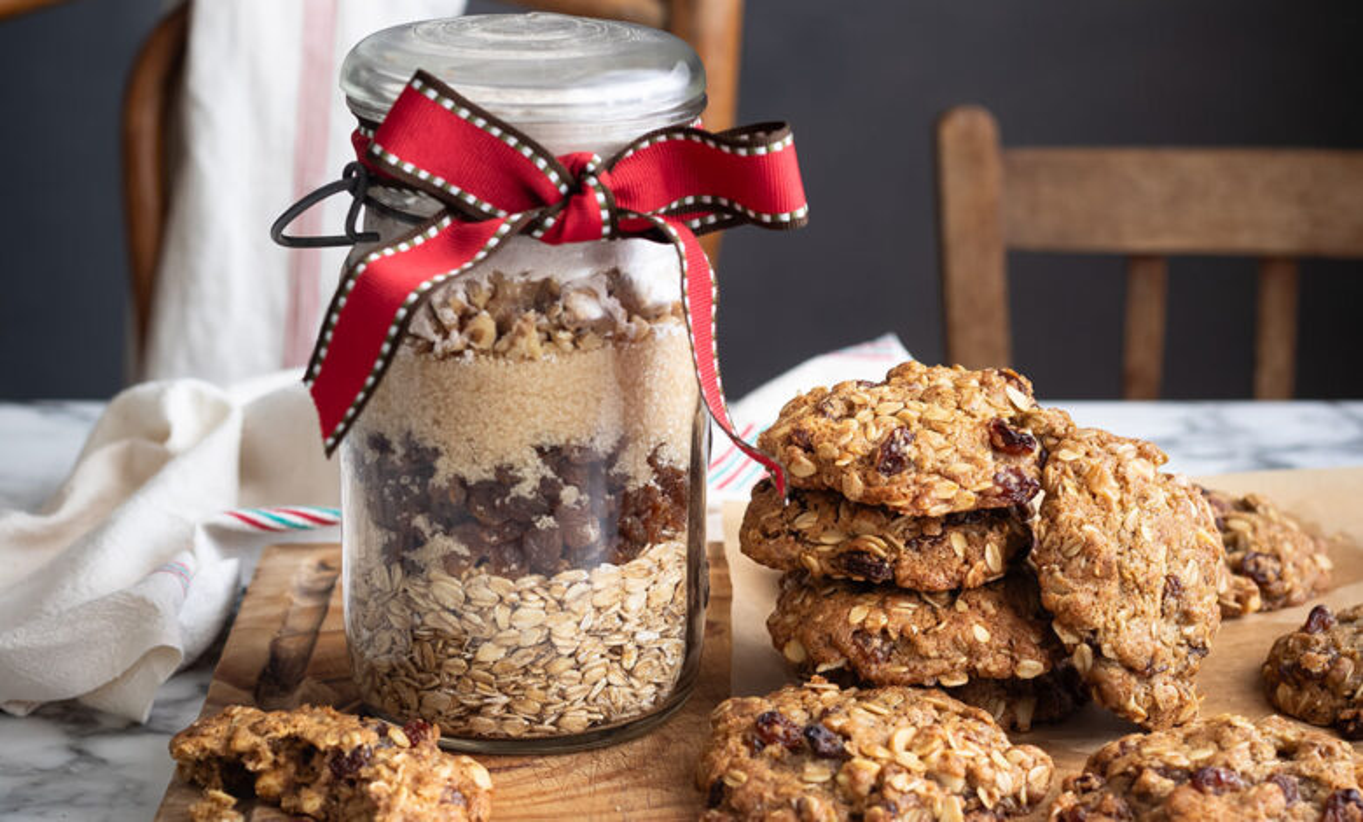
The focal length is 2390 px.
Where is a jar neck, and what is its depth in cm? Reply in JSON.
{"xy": [586, 132], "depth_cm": 62.3}
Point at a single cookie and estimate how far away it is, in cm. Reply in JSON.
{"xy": [1129, 572], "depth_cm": 64.9}
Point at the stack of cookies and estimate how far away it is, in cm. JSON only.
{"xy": [986, 551], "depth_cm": 65.1}
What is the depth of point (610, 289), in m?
0.64
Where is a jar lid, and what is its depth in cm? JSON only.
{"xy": [533, 69], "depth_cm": 61.9}
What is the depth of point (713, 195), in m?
0.64
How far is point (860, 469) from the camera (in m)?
0.65
